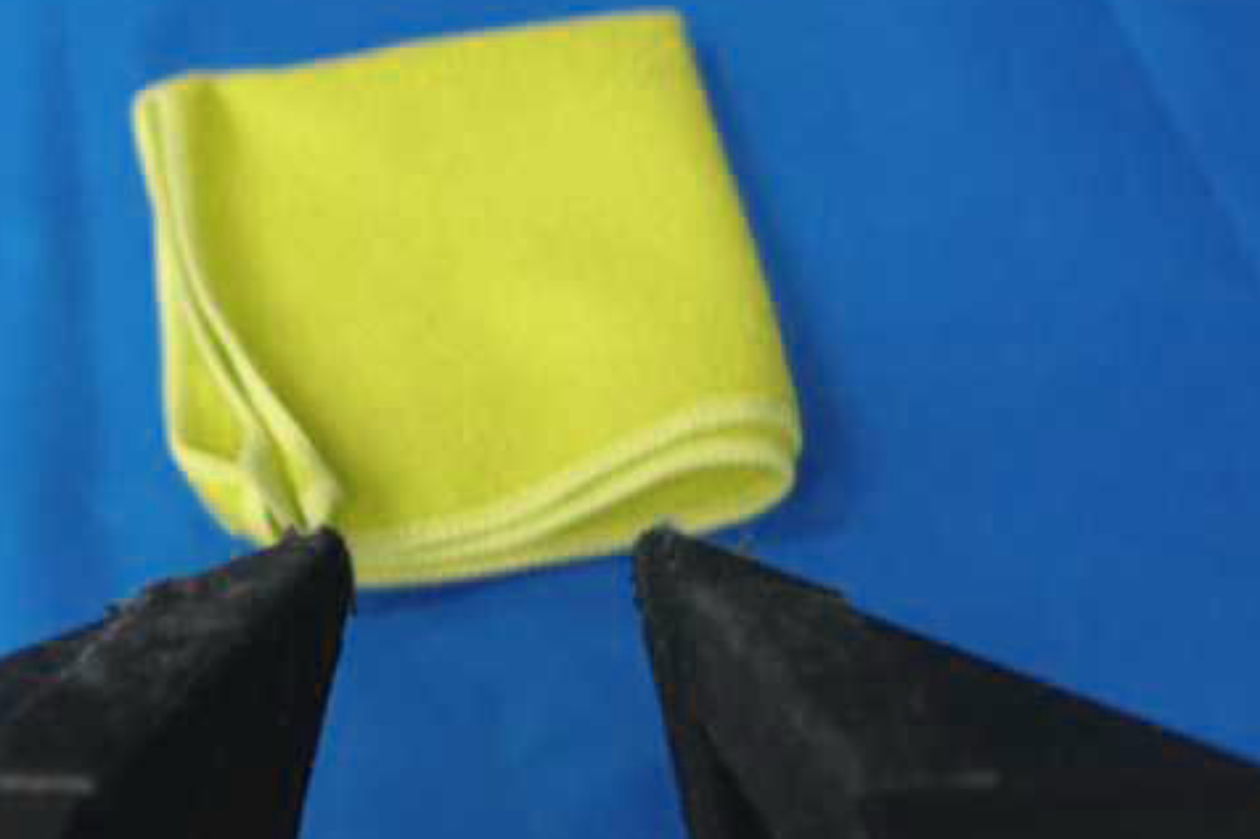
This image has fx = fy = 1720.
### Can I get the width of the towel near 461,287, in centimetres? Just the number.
13.8

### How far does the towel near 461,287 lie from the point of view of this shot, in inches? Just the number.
15.7

